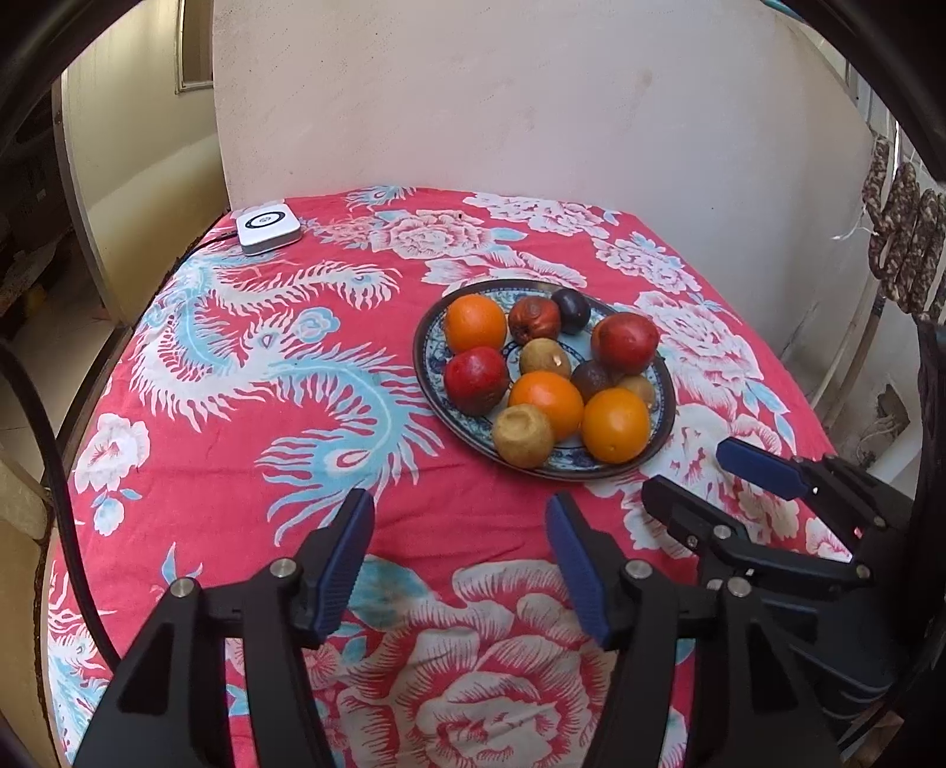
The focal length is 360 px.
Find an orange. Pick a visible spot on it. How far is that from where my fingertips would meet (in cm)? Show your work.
Where the fingertips would meet: pixel (455, 497), depth: about 13.1 cm
Orange: pixel (547, 390), depth: about 15.1 cm
Ahead = object depth - fingertip depth = 15.1 - 13.1 = 2.0 cm
Right of the fingertips: about 3.9 cm
Down from the fingertips: about -4.0 cm
Distance = sqrt(ahead^2 + right^2 + down^2) = sqrt(2.0^2 + 3.9^2 + (-4.0)^2) = 5.9 cm
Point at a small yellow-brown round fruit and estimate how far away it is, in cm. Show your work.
Position in the image: (524, 438)
Edges: (515, 406), (531, 467)
Span in the image = sqrt((531 - 515)^2 + (467 - 406)^2) = 63 px
True span: about 2.4 cm
Depth = focal length * true span / span in the image = 360 * 2.4 / 63 = 13.7 cm
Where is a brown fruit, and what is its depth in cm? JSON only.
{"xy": [533, 315], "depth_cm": 18.8}
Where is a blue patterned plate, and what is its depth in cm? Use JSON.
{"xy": [569, 462], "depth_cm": 15.5}
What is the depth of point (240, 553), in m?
0.121
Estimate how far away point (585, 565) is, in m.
0.082
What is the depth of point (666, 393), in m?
0.182
